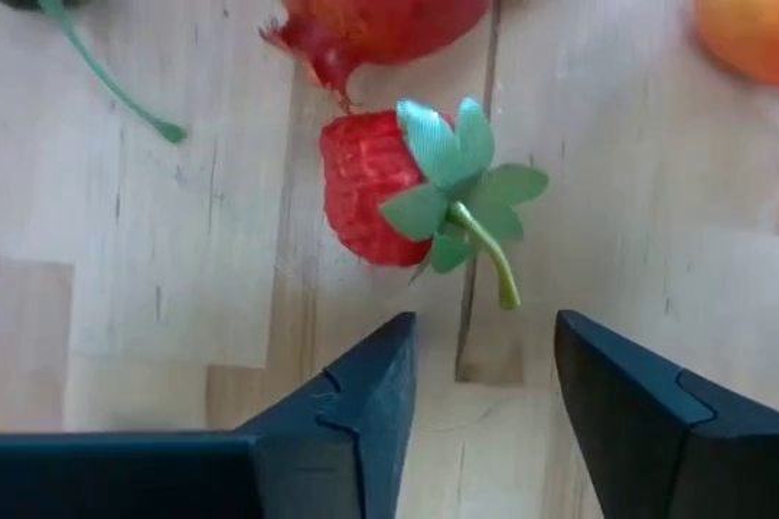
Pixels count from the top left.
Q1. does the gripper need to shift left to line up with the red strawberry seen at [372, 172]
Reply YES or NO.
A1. YES

